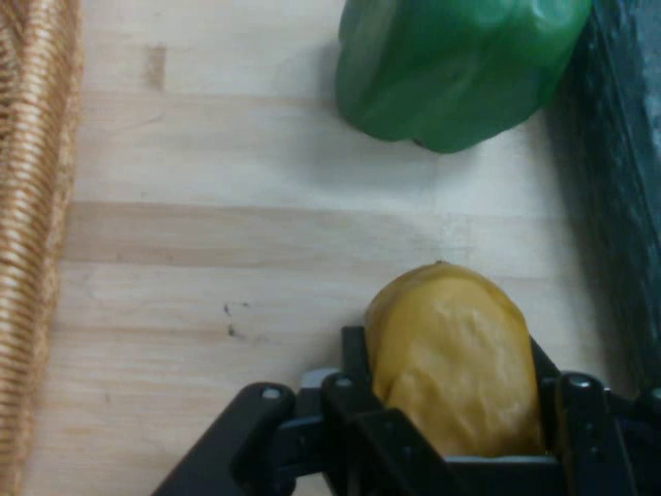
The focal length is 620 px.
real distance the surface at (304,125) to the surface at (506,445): 15.0 cm
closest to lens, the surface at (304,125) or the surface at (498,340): the surface at (498,340)
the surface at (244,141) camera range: 24.6 cm
